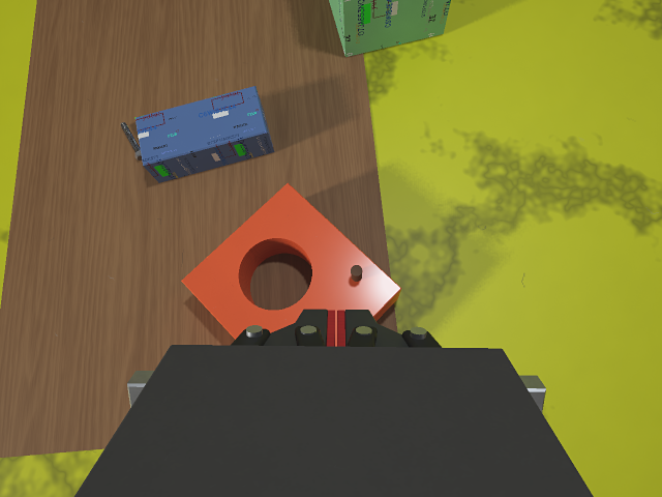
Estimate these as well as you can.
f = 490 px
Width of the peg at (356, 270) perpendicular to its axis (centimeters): 0.6
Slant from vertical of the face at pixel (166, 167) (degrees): 0
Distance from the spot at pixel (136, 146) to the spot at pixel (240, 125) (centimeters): 7.8
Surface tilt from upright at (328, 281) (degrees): 90
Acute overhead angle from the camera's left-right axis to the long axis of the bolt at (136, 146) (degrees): 58
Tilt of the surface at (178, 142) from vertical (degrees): 90
